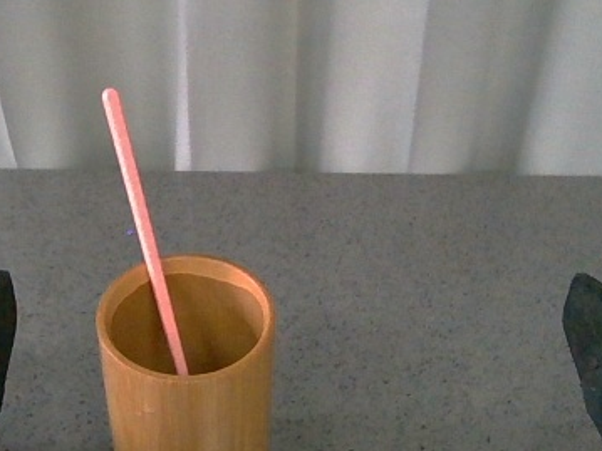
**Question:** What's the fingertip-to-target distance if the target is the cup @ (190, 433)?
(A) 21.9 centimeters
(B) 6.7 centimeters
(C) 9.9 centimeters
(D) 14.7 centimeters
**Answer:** (A) 21.9 centimeters

